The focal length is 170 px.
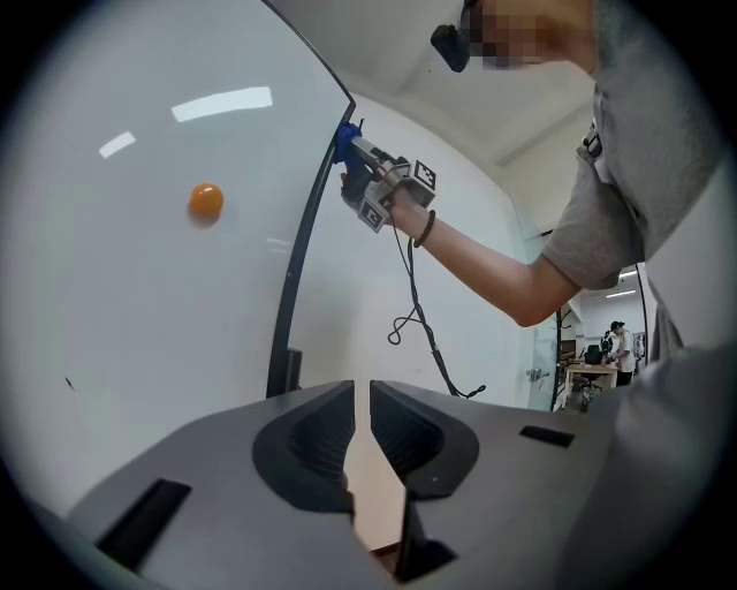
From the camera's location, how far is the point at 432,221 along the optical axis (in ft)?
0.95

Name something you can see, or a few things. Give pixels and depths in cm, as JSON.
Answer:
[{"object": "cloth", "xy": [348, 144], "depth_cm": 27.6}]

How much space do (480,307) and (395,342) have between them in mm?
534

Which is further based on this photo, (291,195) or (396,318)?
(396,318)

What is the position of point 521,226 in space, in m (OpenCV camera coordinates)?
(1.460, -0.665, 1.279)

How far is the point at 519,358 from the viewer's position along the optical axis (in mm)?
937

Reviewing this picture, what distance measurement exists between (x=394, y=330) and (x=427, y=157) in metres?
1.03

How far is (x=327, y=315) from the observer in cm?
48.9

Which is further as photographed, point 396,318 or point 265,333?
point 396,318

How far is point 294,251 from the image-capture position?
0.682 feet

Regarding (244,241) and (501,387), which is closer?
(244,241)

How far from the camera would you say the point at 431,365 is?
61.3cm

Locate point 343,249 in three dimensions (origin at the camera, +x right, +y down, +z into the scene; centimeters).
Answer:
(-7.8, -14.8, 53.9)

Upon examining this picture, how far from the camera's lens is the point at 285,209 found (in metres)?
0.19

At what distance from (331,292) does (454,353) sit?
1.838ft

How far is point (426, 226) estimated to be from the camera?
290 mm

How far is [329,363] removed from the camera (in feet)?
1.54
